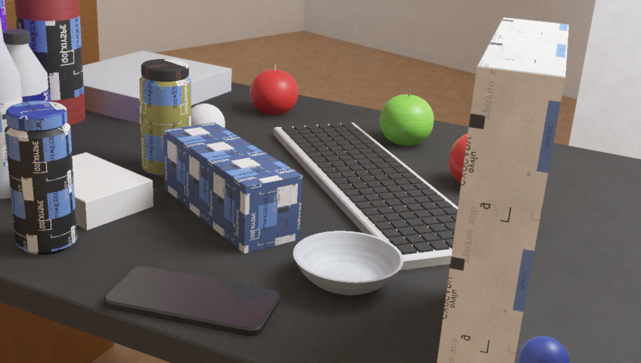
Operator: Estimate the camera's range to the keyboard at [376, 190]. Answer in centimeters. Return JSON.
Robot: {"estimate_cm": 95.8}
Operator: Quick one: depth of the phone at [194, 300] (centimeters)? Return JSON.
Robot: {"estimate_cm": 71.5}
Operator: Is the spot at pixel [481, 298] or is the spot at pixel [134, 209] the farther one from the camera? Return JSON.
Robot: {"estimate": "spot at pixel [134, 209]"}
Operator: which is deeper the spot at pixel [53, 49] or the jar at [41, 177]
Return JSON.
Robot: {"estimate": "spot at pixel [53, 49]"}
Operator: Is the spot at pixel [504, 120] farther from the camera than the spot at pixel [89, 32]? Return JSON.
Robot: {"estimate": false}
